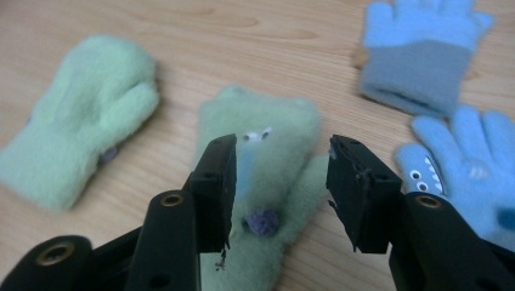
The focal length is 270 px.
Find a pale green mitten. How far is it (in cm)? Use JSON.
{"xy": [95, 106], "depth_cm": 15.6}
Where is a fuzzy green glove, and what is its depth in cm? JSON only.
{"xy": [273, 124], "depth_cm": 13.9}
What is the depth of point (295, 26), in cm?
21.6
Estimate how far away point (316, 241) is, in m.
0.14
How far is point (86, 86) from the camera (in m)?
0.16
